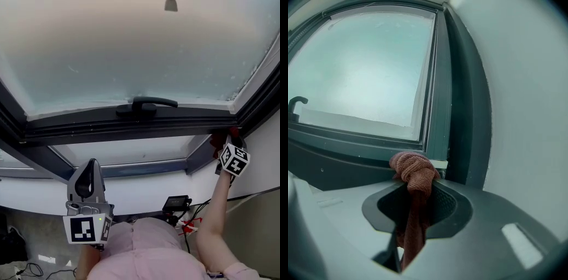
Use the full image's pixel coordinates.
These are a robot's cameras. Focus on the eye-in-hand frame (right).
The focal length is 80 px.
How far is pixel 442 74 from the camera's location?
4.27 inches

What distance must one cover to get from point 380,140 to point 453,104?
0.12 metres

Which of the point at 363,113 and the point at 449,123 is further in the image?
the point at 363,113

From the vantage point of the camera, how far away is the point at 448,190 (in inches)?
2.73

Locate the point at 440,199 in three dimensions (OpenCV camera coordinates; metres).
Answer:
(0.013, 0.058, 0.072)

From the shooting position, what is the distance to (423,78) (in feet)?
0.59

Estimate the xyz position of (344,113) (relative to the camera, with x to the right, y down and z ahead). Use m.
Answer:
(-0.187, -0.060, 0.127)

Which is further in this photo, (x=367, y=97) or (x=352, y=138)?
(x=367, y=97)

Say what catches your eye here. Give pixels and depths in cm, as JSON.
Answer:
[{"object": "cloth", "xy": [415, 171], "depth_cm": 8.5}]

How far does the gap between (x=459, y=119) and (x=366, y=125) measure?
18.0 cm

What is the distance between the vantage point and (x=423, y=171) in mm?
87

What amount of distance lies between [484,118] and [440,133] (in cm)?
6.6

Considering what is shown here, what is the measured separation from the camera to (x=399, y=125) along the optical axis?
0.566 ft

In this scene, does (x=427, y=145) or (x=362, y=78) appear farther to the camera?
(x=362, y=78)

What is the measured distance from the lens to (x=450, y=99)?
110mm

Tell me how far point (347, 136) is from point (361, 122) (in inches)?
2.67

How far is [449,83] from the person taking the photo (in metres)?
0.11

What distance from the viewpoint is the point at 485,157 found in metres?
0.10
